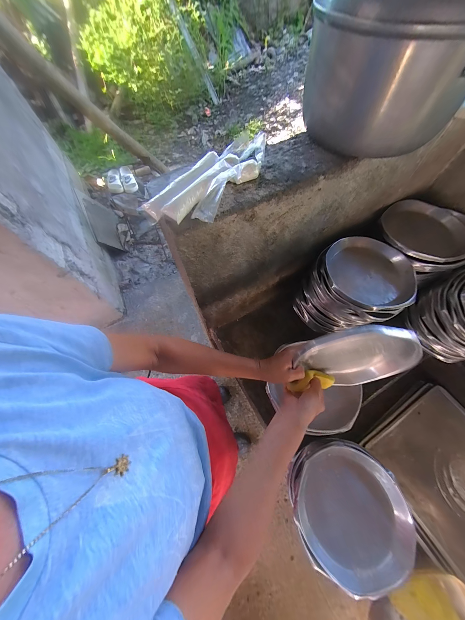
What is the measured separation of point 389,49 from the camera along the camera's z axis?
25.8cm

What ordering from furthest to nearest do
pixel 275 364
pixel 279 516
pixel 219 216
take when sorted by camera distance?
pixel 279 516 > pixel 275 364 > pixel 219 216

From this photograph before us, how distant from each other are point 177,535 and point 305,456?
34.8 cm

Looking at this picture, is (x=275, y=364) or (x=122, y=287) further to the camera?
(x=122, y=287)

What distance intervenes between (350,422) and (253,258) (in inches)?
15.59

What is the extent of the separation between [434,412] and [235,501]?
0.685 meters

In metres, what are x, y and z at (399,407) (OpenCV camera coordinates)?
(0.517, 0.301, 0.643)

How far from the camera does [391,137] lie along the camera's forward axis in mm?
312

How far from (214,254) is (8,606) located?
1.143 ft

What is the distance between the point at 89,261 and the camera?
136.4cm

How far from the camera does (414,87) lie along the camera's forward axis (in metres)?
0.274

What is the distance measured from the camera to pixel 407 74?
270mm

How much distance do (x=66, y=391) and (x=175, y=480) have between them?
14.7 centimetres

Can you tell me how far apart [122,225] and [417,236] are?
2178 mm

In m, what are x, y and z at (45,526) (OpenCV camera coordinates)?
(-0.121, 0.140, 0.135)

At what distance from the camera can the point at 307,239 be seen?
0.479 meters

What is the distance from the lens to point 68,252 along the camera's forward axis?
115.0 centimetres

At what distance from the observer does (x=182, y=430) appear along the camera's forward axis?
290 millimetres

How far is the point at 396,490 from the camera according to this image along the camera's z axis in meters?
0.393

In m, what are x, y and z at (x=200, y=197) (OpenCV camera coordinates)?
(-0.044, -0.155, 0.285)

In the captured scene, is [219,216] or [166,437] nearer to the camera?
[166,437]

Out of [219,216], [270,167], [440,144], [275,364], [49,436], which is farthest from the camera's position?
[440,144]

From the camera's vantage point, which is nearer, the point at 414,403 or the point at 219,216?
the point at 219,216
